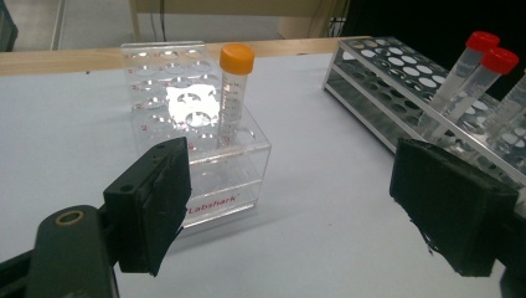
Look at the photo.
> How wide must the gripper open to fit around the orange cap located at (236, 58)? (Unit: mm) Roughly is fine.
20 mm
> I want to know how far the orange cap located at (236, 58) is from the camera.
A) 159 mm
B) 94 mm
A
